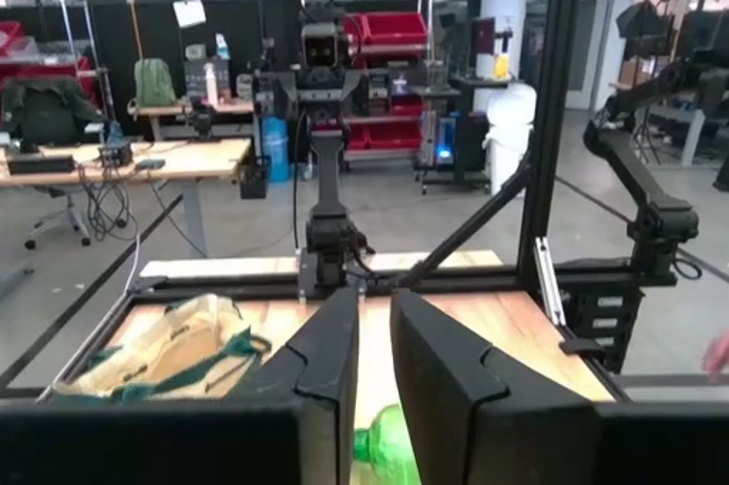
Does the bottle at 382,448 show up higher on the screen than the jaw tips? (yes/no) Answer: No
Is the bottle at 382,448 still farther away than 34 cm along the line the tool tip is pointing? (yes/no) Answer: No
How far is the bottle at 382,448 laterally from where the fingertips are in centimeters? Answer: 3.7 cm right
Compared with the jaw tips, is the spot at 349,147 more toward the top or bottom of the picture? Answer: Top
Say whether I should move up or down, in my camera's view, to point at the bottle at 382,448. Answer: Down
